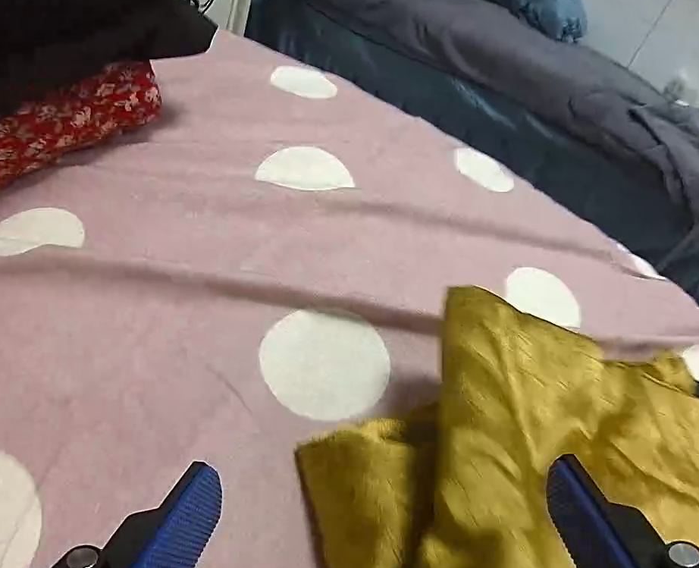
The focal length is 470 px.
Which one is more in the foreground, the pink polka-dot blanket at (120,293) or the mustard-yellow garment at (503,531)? The mustard-yellow garment sits closer.
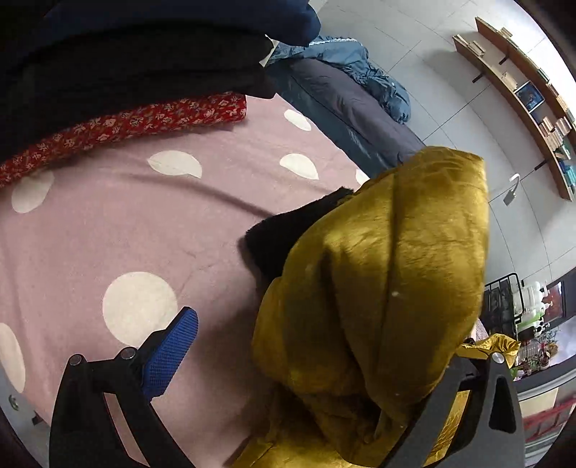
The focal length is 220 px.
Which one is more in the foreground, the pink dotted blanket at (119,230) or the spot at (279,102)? The pink dotted blanket at (119,230) sits closer.
